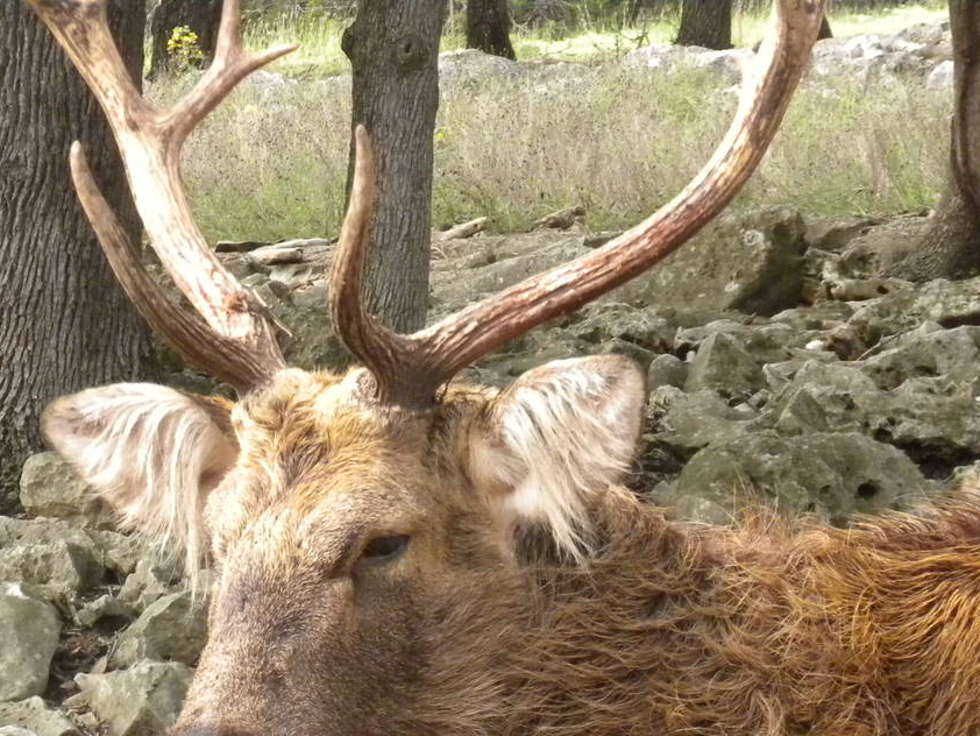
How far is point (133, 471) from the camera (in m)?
5.36
